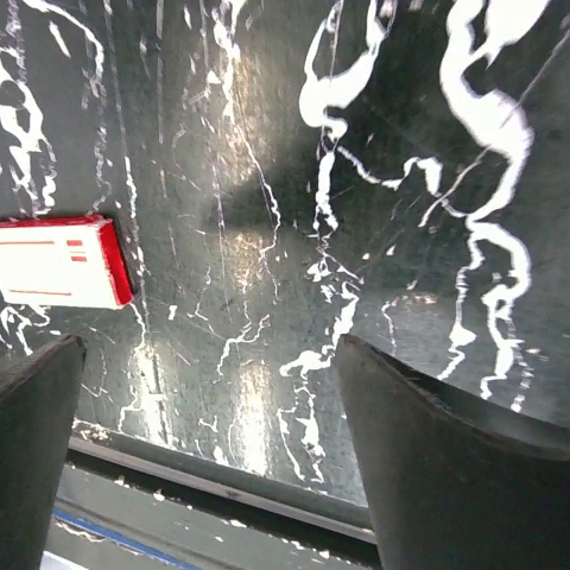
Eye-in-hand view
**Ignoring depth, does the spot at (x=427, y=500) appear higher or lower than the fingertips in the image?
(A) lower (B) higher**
A

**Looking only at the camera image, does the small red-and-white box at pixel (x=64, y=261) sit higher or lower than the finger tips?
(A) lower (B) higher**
B

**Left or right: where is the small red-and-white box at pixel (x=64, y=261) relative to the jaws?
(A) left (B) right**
A

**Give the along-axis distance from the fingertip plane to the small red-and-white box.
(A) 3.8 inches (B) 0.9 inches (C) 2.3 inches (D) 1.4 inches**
C

